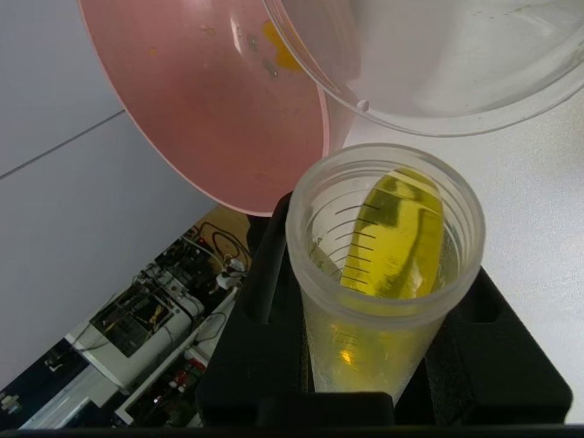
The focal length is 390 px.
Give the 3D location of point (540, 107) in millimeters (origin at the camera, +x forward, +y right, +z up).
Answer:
(167, 113, 50)

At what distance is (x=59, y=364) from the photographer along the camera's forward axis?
9.015 ft

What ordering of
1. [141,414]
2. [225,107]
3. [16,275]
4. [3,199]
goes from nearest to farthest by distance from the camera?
[225,107] → [3,199] → [16,275] → [141,414]

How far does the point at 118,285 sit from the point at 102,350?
206.5cm

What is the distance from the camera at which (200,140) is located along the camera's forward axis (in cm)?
24.9

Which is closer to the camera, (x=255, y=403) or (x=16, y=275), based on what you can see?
(x=255, y=403)

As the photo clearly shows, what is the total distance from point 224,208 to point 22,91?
1.855 meters

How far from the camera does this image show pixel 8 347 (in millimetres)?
523

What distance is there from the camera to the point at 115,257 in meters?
0.603

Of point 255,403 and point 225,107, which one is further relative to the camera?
point 225,107

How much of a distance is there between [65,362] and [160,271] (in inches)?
35.61

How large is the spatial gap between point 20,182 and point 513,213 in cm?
37.8

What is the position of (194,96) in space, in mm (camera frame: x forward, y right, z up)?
(248, -60, 76)

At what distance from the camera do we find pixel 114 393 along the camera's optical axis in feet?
8.201

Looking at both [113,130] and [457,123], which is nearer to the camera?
[457,123]

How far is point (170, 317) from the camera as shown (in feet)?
8.399

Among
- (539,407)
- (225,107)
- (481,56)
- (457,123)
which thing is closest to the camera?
(539,407)

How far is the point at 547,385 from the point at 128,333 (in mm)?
2733

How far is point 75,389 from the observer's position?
2.527 meters

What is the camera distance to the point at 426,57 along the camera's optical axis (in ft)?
0.618

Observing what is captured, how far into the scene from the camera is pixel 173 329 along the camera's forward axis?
2.538 meters

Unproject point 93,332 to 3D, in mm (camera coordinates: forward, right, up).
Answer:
(2482, -1193, -688)

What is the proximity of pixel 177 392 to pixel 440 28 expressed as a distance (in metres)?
2.677
